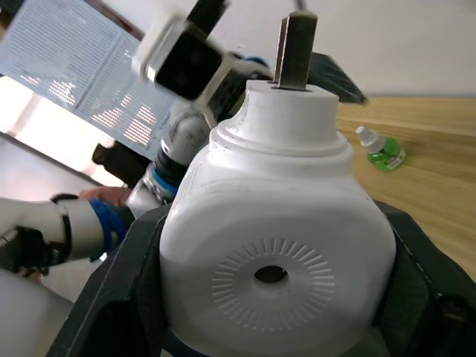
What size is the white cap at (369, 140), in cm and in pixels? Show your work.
Actual size ≈ 4.1 cm
Edge pixels: (356, 133), (382, 148)
Size in the image = √((382 − 356)² + (148 − 133)²) = 30 px
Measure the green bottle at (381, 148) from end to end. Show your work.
Actual size ≈ 7.8 cm
Edge pixels: (361, 126), (397, 166)
Size in the image = √((397 − 361)² + (166 − 126)²) = 54 px
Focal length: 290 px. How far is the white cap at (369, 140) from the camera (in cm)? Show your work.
Depth = focal length × actual size ÷ size in the image = 290 × 4.1 ÷ 30 = 39.6 cm
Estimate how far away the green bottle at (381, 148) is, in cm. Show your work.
Depth = focal length × actual size ÷ size in the image = 290 × 7.8 ÷ 54 = 41.9 cm
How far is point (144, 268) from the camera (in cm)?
6.4
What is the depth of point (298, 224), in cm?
6.4
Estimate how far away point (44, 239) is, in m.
0.26
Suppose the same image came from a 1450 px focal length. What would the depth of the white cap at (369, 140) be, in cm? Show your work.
Depth = focal length × actual size ÷ size in the image = 1450 × 4.1 ÷ 30 = 198.2 cm
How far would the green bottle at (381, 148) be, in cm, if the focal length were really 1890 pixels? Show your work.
Depth = focal length × actual size ÷ size in the image = 1890 × 7.8 ÷ 54 = 273.0 cm
